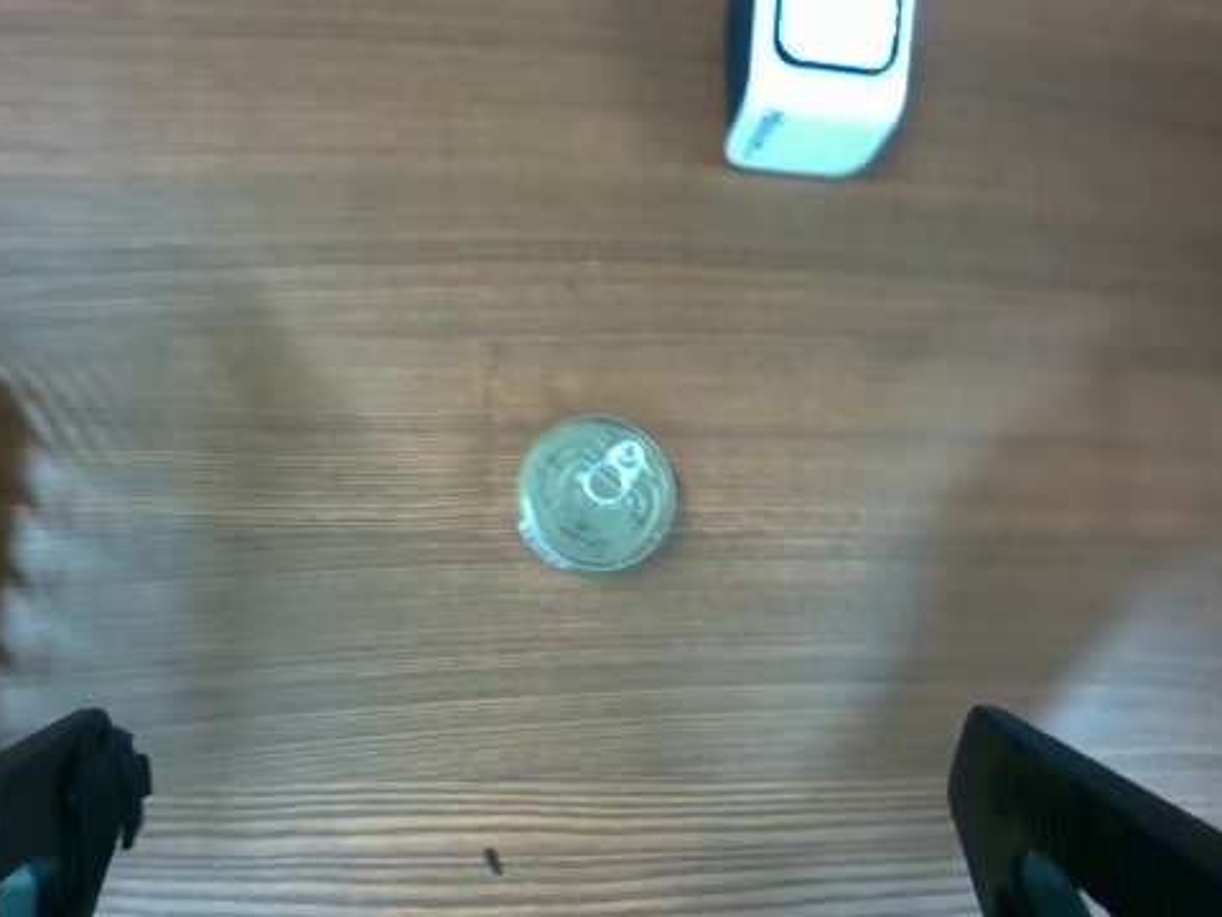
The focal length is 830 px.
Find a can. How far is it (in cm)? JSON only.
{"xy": [599, 480], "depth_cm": 40.1}
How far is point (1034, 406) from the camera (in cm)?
48.2
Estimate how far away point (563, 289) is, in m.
0.456
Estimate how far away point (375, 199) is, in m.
0.451
